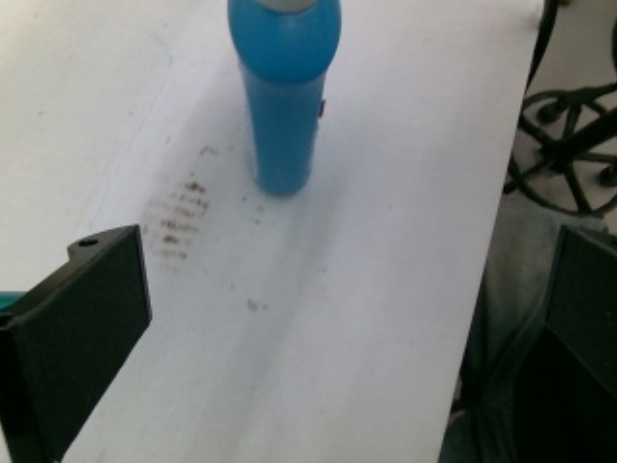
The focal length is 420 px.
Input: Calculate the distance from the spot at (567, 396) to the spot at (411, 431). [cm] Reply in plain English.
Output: Close to 16.9 cm.
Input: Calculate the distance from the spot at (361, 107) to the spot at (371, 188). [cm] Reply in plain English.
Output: Close to 7.5 cm.
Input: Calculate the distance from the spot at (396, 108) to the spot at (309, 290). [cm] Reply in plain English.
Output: Close to 17.7 cm.
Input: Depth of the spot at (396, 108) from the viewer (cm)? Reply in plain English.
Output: That's 36.8 cm.
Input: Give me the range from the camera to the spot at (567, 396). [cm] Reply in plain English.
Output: 37.1 cm from the camera.
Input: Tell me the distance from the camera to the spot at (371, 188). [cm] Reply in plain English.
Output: The spot at (371, 188) sits about 34.8 cm away.
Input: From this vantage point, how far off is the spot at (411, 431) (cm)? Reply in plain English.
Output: Its depth is about 30.6 cm.
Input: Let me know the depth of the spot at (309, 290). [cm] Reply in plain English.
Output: I'd say 32.4 cm.
